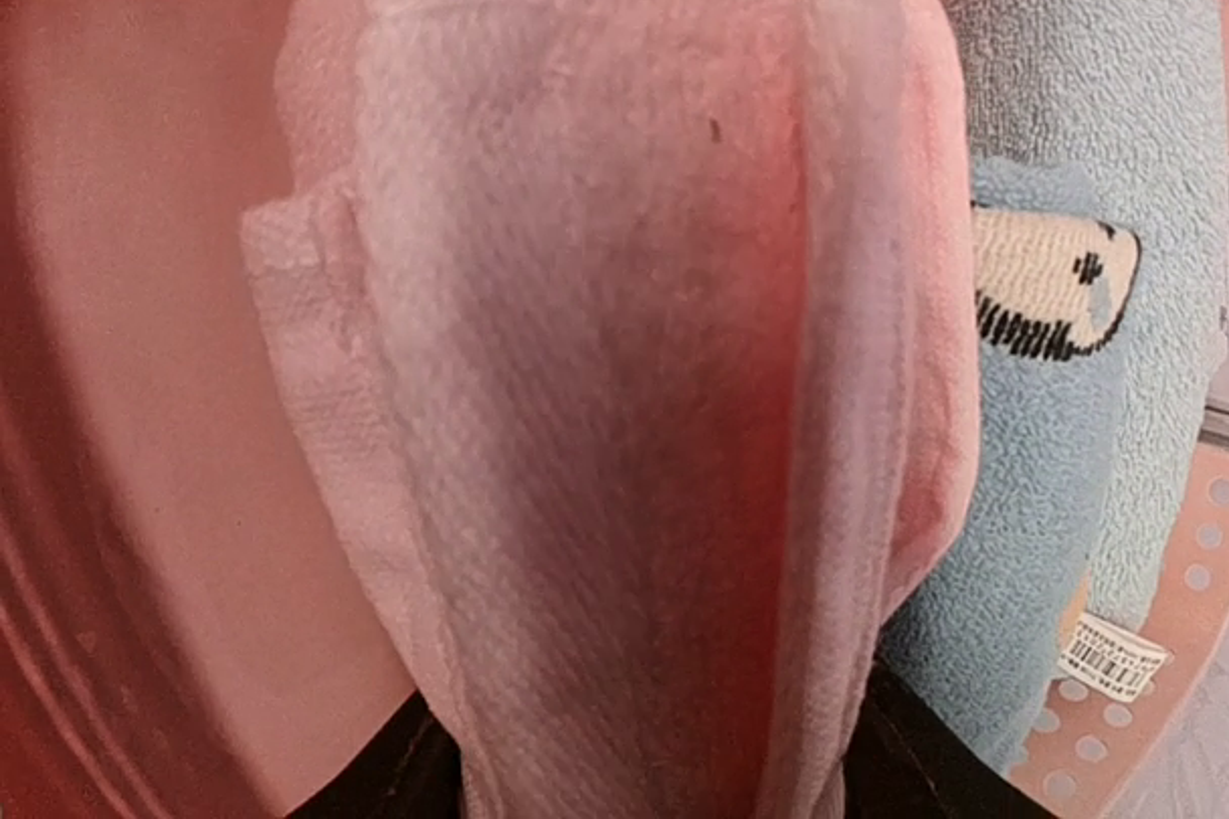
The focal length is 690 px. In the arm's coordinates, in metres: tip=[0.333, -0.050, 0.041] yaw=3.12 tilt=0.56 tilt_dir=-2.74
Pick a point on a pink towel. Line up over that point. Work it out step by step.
Pink towel: pixel (581, 271)
Going straight down, the gripper lands at: (659, 681)
Gap right in the image: about -0.016 m
Gap up in the image: about 0.064 m
Image right, in the arm's axes = (cos(yaw), sin(yaw)) = (cos(3.12), sin(3.12)) = (-1.000, 0.022)
Image up, in the arm's axes = (-sin(yaw), cos(yaw)) = (-0.022, -1.000)
Move = gap right * image right + gap up * image up = -0.016 * (-1.000, 0.022) + 0.064 * (-0.022, -1.000) = (0.015, -0.064) m
Goal = tip + move = (0.333, -0.050) + (0.015, -0.064) = (0.348, -0.114) m
Length of the move = sqrt(0.015^2 + (-0.064)^2) = 0.066 m
Lined up already (within 0.02 m)? 0.066 >= 0.02, so no
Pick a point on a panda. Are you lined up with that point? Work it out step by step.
Panda: pixel (1054, 274)
Going straight down, the gripper lands at: (659, 681)
Gap right in the image: about 0.046 m
Gap up in the image: about 0.059 m
Image right, in the arm's axes = (cos(yaw), sin(yaw)) = (cos(3.12), sin(3.12)) = (-1.000, 0.022)
Image up, in the arm's axes = (-sin(yaw), cos(yaw)) = (-0.022, -1.000)
Move = gap right * image right + gap up * image up = 0.046 * (-1.000, 0.022) + 0.059 * (-0.022, -1.000) = (-0.047, -0.058) m
Goal = tip + move = (0.333, -0.050) + (-0.047, -0.058) = (0.286, -0.108) m
Length of the move = sqrt((-0.047)^2 + (-0.058)^2) = 0.075 m
Lined up (within 0.02 m)? 0.075 >= 0.02, so no
